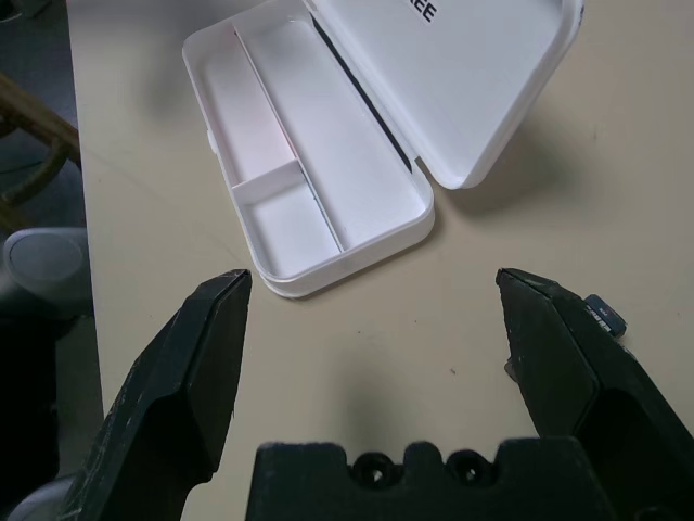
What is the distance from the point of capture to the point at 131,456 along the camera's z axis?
0.07m

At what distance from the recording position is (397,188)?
0.20m

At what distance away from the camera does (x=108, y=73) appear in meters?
0.30

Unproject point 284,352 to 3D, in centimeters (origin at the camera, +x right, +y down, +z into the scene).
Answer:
(-2.3, 3.9, 18.2)

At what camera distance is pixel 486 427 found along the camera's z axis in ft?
0.51

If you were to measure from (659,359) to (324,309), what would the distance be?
130 millimetres

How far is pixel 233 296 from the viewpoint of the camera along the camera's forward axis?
0.10 m

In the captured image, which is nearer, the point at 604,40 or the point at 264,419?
the point at 264,419

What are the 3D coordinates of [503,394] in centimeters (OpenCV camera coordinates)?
(6.2, 5.0, 16.0)

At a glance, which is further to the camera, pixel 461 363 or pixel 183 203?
pixel 183 203

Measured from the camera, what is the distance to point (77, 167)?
1390 millimetres

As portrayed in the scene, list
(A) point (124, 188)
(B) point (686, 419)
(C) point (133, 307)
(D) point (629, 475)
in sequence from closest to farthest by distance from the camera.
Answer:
(D) point (629, 475), (B) point (686, 419), (C) point (133, 307), (A) point (124, 188)

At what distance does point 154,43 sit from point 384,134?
0.655 feet

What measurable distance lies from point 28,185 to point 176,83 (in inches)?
39.69

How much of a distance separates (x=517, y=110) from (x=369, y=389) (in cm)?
11.7

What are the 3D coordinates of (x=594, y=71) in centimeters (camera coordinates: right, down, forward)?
(13.5, -10.0, 22.2)

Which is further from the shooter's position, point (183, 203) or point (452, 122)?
point (183, 203)

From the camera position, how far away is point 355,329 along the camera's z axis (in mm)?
182

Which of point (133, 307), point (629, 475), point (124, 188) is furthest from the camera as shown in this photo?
point (124, 188)

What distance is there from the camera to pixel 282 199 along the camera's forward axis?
21.5 centimetres

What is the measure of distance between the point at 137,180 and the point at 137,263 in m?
0.06

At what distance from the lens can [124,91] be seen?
286 mm

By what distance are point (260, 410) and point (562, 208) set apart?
157mm
